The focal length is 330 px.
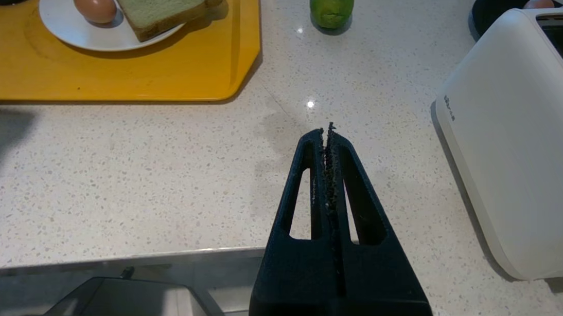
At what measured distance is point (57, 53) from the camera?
42.4 cm

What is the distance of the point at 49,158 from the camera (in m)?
0.36

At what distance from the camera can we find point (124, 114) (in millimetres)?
389

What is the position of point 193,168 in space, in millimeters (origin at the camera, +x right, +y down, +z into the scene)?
(-95, 11, 362)

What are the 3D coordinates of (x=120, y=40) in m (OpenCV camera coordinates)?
(-0.206, -0.151, 0.430)

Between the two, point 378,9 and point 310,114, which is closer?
point 310,114

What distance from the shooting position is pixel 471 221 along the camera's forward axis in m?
0.36

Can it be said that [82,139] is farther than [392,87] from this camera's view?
No

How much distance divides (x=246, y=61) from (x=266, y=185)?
0.519 ft

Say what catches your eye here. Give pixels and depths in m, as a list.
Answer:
- pale green bread (169,0): 0.435 m
- pinkish egg (94,3): 0.417 m
- lime (331,0): 0.438 m
- white toaster (532,142): 0.267 m

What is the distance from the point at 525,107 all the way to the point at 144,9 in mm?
439

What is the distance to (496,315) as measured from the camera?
311mm

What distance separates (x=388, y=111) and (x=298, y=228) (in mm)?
198

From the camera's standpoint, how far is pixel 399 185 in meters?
0.37

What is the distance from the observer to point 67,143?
1.202 ft

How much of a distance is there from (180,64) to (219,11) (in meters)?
0.11

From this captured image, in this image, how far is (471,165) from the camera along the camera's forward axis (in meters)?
0.34

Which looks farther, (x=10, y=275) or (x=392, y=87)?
(x=392, y=87)
